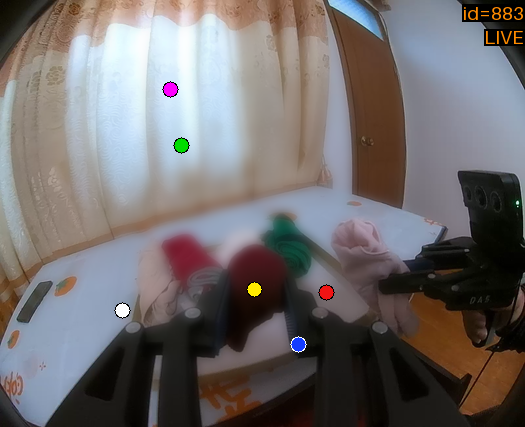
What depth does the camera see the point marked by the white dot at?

25 cm

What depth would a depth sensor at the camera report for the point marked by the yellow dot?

10 cm

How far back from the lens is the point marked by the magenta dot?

45 cm

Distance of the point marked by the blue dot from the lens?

7 cm

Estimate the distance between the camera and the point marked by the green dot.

54 cm

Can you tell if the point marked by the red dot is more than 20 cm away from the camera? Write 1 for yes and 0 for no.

1

